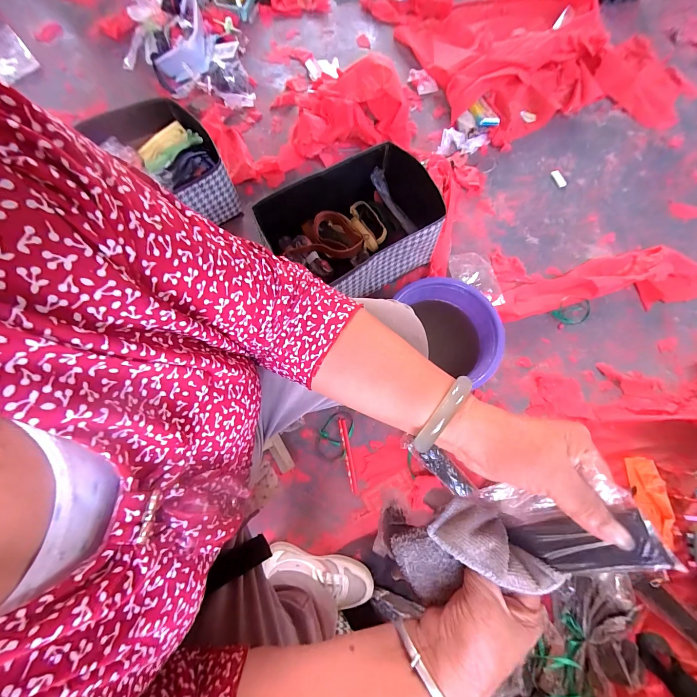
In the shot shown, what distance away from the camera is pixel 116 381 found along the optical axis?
186 mm

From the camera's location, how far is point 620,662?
0.609 m

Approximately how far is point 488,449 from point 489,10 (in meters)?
1.726

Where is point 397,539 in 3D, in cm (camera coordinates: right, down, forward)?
(4.3, 16.7, 27.1)

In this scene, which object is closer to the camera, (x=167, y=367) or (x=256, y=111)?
(x=167, y=367)

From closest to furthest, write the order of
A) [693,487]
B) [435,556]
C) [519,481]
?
[519,481] < [435,556] < [693,487]

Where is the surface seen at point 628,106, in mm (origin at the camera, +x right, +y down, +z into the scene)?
(974, -844, 1079)

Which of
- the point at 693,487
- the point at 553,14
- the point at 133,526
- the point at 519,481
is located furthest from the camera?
the point at 553,14

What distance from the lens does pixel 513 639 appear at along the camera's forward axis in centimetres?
21.6

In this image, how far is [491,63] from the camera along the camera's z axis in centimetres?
101.9

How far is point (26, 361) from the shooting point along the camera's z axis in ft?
0.483

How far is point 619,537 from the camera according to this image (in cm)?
19.6

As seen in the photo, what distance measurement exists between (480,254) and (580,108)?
2.286 feet

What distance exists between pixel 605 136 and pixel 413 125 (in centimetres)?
64.9

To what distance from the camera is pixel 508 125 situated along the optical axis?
1.045 metres

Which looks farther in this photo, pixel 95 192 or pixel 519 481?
pixel 519 481

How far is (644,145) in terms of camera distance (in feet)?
3.435

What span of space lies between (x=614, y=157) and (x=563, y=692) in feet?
4.753

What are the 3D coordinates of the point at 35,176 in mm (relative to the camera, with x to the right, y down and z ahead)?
(-141, -78, 140)

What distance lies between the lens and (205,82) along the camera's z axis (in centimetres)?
118.3

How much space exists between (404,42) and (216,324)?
5.216ft

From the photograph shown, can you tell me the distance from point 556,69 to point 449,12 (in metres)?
0.467

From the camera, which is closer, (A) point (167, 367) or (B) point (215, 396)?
(A) point (167, 367)
